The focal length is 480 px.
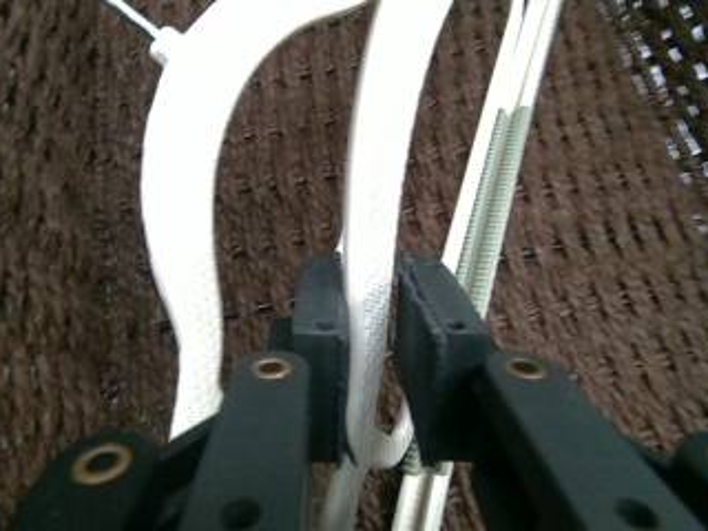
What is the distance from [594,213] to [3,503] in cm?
22.2

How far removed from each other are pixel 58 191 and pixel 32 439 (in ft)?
0.249

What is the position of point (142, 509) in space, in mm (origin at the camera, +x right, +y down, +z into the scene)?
(-23, 27, 51)

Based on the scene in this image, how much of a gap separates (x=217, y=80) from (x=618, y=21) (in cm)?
24.1

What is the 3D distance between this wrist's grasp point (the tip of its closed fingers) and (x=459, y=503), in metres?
0.098

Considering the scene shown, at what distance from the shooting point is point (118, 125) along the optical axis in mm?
199

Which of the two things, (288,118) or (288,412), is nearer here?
(288,412)

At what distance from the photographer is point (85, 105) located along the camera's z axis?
18.4 cm

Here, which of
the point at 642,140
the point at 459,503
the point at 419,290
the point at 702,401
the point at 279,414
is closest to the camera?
the point at 279,414

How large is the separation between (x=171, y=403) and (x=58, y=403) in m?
0.045

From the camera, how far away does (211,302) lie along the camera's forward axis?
9.2cm

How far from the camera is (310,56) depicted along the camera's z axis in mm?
222

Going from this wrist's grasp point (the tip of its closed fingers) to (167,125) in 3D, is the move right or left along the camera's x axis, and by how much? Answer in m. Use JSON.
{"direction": "left", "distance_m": 0.036}

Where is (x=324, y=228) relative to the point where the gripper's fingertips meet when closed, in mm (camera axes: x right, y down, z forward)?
(-14, -22, 82)

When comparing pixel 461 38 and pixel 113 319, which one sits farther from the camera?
pixel 461 38

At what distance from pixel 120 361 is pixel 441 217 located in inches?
5.41

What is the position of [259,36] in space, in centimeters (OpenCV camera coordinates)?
(-1.7, -4.2, 8.6)

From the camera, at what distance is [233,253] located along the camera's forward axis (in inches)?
7.39

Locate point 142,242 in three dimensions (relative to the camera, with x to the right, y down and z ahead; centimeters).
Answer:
(-8.4, -0.9, 18.4)

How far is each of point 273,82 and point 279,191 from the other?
55mm

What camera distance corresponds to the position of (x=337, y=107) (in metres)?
0.215

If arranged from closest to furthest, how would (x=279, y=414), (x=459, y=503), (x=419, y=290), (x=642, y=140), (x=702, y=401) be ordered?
1. (x=279, y=414)
2. (x=419, y=290)
3. (x=459, y=503)
4. (x=702, y=401)
5. (x=642, y=140)

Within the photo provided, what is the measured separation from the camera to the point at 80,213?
16.5cm

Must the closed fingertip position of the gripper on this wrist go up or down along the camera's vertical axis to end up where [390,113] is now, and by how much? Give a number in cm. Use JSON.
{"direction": "up", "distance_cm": 3.4}

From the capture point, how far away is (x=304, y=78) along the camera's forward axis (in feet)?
0.718

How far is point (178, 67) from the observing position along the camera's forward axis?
0.087 m

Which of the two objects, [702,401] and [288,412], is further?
[702,401]
